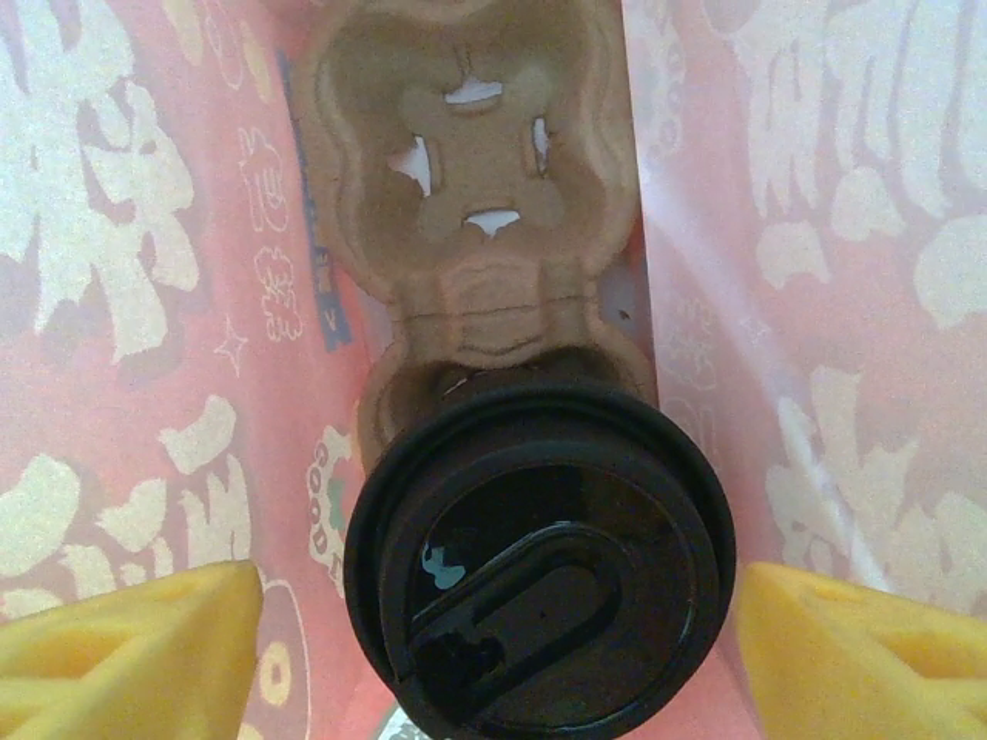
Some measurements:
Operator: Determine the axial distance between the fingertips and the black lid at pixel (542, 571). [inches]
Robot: 0.9 in
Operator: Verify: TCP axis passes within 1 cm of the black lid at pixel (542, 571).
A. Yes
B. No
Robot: B
